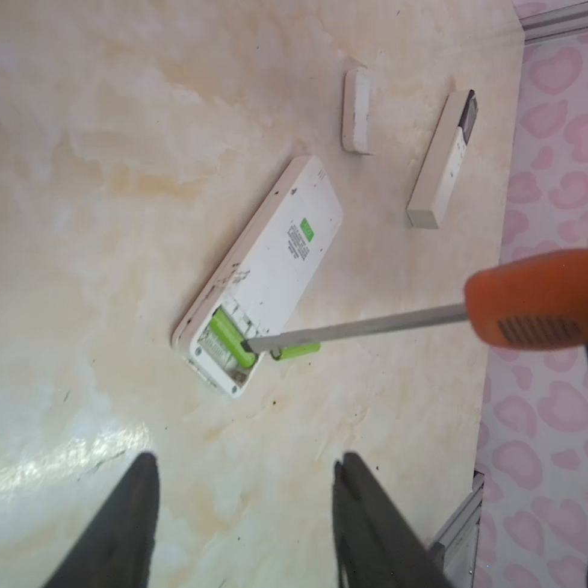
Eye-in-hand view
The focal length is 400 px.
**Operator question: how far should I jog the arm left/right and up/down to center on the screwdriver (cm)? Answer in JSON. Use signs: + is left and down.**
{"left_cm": -7.6, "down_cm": -3.7}

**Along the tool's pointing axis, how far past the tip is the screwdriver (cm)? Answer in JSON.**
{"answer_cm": 1.5}

